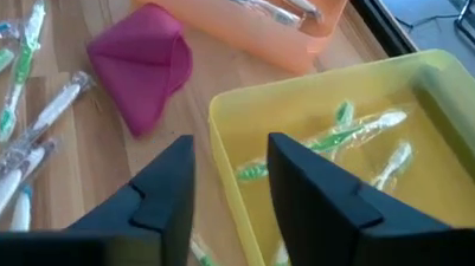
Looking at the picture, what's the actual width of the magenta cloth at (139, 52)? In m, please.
My estimate is 0.096 metres.
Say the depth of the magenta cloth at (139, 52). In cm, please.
It's about 39.9 centimetres away.
